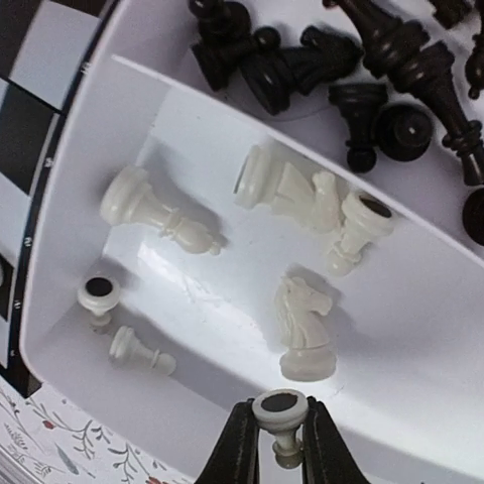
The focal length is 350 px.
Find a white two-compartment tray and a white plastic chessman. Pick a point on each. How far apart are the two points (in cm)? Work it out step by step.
White two-compartment tray: pixel (463, 383), depth: about 10.5 cm
White plastic chessman: pixel (270, 180), depth: about 8.6 cm
Offset in the image plane: about 9.7 cm
Depth offset = 10.5 - 8.6 = 1.9 cm
Straight-line distance = sqrt(offset in the image plane^2 + depth offset^2) = sqrt(9.7^2 + 1.9^2) = 9.9 cm
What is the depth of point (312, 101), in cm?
9.1
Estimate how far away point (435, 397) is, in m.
0.108
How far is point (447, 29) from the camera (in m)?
0.076
